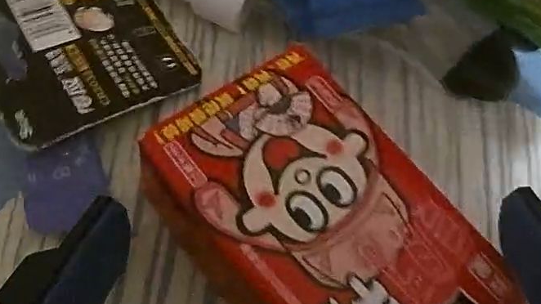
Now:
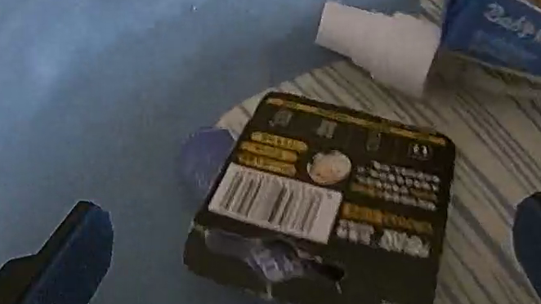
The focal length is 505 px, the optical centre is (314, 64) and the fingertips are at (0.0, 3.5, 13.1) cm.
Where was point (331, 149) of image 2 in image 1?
[109, 12]
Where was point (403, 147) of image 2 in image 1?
[159, 51]
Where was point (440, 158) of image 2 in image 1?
[176, 78]
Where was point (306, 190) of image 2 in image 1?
[62, 18]
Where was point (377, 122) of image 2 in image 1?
[162, 25]
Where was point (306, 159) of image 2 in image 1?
[85, 3]
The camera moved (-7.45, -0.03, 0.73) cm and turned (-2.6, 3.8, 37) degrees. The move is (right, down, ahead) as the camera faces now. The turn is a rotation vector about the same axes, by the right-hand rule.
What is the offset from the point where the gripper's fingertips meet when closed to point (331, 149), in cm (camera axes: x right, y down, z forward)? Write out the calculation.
Match in image 1: (109, 12)
Lens distortion: large, but it mostly cancels out here
Corrected for the turn = (109, 12) rotated by (2.6, -3.8, -37) degrees = (74, 137)
Parallax in x = 74 − 331 = -257 px
Pixels from centre = 74 − 314 = -240 px
Depth = (focal length × move right − pixels from centre × move ahead) / parallax = (505 × (-7.45) − (-240) × 0.73) / (-257) = (-3762.25 − (-175.2)) / (-257) = -3587.05 / (-257) = 14.0 cm
Right of the camera = (x − centre x) × depth / focal length = (331 − 314) × 14.0 / 505 = 0.5 cm
Down from the camera = (y − centre y) × depth / focal length = (149 − 64) × 14.0 / 505 = 2.4 cm
Offset = (right, down, depth) − fingertips = (0.5, 2.4, 14.0) − (0.0, 3.5, 13.1) = (0.5, -1.1, 0.9) cm
Between the fingers? maybe
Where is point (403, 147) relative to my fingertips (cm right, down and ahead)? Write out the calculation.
Match in image 1: (159, 51)
Lens distortion: small
Corrected for the turn = (159, 51) rotated by (2.6, -3.8, -37) degrees = (141, 138)
Parallax in x = 141 − 403 = -262 px
Pixels from centre = 141 − 314 = -173 px
Depth = (focal length × move right − pixels from centre × move ahead) / parallax = (505 × (-7.45) − (-173) × 0.73) / (-262) = (-3762.25 − (-126.29)) / (-262) = -3635.96 / (-262) = 13.9 cm
Right of the camera = (x − centre x) × depth / focal length = (403 − 314) × 13.9 / 505 = 2.4 cm
Down from the camera = (y − centre y) × depth / focal length = (147 − 64) × 13.9 / 505 = 2.3 cm
Offset = (right, down, depth) − fingertips = (2.4, 2.3, 13.9) − (0.0, 3.5, 13.1) = (2.4, -1.2, 0.8) cm
Between the fingers? maybe
